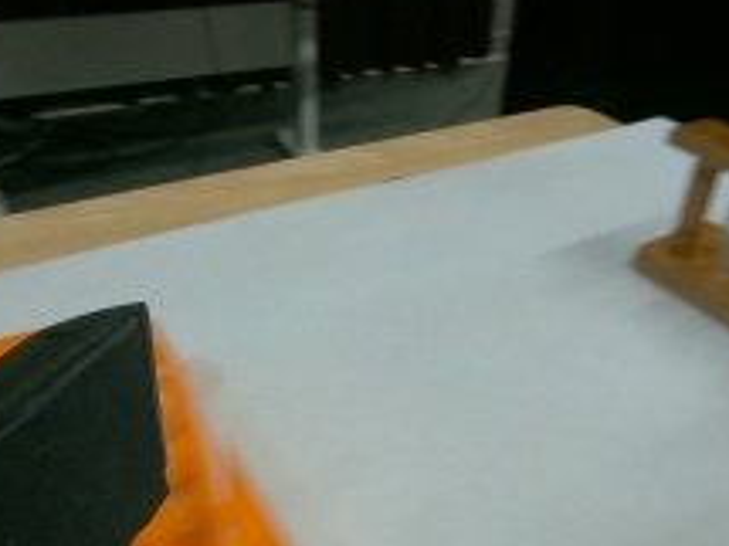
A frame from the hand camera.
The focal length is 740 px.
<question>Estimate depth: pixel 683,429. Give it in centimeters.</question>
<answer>approximately 29.9 cm</answer>
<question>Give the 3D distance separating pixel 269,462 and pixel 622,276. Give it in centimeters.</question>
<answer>approximately 22.6 cm</answer>
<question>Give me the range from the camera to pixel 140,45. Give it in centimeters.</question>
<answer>approximately 172.6 cm</answer>
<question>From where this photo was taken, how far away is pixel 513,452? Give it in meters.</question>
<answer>approximately 0.288 m</answer>
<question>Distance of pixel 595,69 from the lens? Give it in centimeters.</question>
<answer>approximately 137.7 cm</answer>
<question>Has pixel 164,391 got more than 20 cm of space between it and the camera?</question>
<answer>yes</answer>
